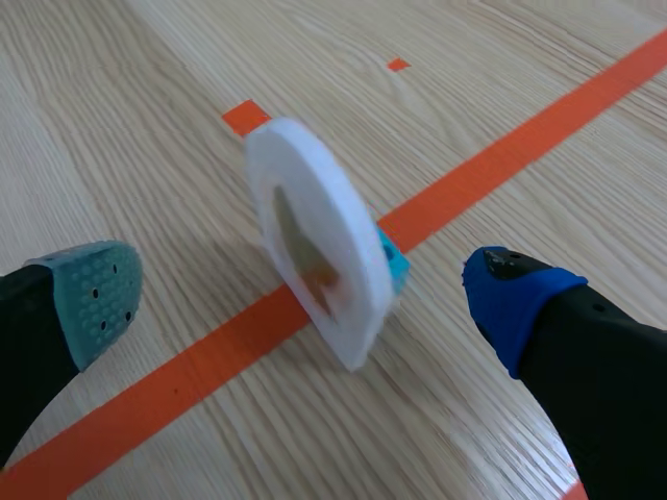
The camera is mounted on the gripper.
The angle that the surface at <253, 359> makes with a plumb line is 90°.
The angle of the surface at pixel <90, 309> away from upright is 4°.
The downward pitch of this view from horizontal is 61°.
